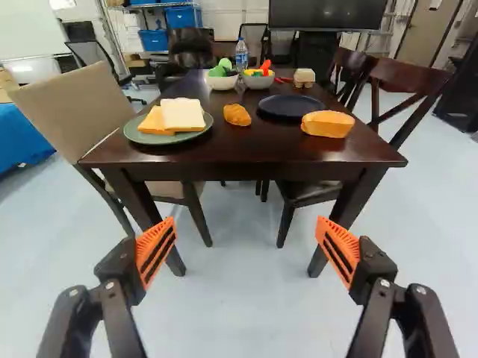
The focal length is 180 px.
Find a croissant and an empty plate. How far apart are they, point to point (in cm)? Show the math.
Croissant: at (238, 115), depth ≈ 55.5 cm
Empty plate: at (287, 107), depth ≈ 68.7 cm
Gap in the image plane ≈ 20.4 cm
Depth gap = 68.7 - 55.5 = 13.2 cm
Distance = √(gap in the image plane² + depth gap²) = √(20.4² + 13.2²) = 24.3 cm
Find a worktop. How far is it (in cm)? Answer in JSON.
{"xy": [254, 149], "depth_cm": 45.9}
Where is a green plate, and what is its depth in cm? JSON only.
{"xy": [193, 136], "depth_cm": 47.6}
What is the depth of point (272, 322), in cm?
76.4
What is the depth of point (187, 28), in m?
2.445
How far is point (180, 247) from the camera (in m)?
1.027
